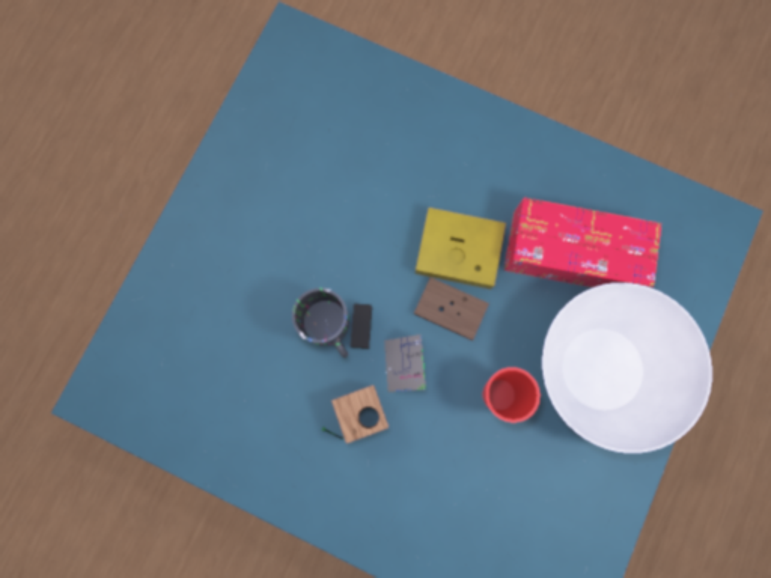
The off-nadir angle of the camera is 10 deg.
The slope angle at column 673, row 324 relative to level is 65 deg.
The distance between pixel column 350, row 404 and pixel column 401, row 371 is 0.091 m.
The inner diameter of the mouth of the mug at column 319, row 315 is 0.068 m.
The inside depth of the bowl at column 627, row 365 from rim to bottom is 0.095 m.
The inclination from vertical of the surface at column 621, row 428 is 31 deg.
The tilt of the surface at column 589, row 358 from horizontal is 0 deg.
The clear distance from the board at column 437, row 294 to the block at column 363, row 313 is 0.063 m.
